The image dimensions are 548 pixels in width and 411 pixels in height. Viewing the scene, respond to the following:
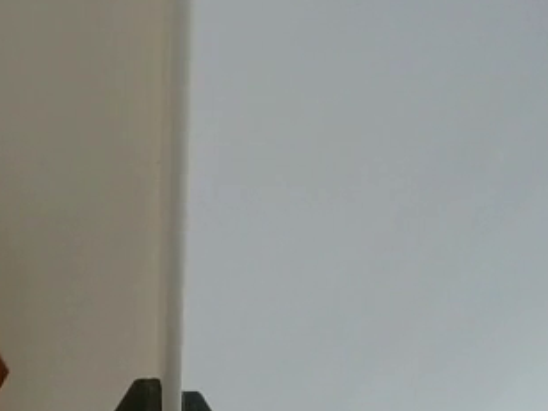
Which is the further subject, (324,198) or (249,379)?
(249,379)

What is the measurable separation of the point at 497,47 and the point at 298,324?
0.956 ft

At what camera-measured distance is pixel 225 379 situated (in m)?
0.707

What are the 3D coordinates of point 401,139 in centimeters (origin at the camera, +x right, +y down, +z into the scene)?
(10.0, -5.1, 59.5)

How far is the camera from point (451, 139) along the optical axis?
59.3 centimetres

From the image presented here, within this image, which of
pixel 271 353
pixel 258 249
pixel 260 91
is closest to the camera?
pixel 260 91

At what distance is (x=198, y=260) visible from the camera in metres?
0.644

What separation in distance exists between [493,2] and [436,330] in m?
0.290

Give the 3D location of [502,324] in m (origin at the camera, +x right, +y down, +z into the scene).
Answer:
(0.209, 0.112, 0.672)

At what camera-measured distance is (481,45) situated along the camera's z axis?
56.2cm

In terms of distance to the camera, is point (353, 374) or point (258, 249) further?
point (353, 374)

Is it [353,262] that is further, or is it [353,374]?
[353,374]

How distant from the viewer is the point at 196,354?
2.274 feet

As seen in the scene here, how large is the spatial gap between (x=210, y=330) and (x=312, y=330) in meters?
0.098

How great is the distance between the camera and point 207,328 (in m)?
0.678

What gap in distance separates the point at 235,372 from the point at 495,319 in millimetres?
252

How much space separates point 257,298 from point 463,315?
0.626 feet

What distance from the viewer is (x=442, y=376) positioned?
0.701m

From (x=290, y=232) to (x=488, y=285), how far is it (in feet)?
0.603

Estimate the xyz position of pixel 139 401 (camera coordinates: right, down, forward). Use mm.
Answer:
(-24, 34, 119)

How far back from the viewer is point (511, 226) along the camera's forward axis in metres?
0.625

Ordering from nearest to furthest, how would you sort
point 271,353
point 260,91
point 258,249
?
point 260,91 → point 258,249 → point 271,353

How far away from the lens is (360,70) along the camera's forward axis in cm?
57.4
